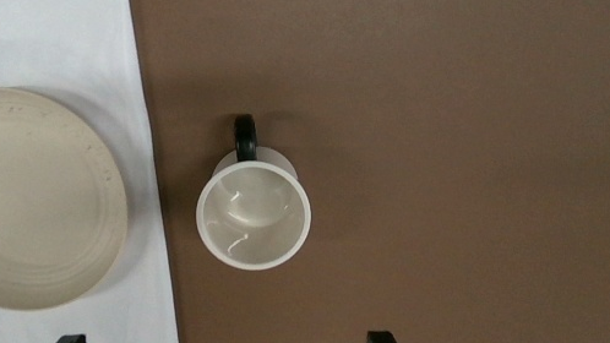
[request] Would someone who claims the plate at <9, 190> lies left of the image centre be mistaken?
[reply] No
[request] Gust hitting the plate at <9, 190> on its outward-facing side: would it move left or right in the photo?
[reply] Right
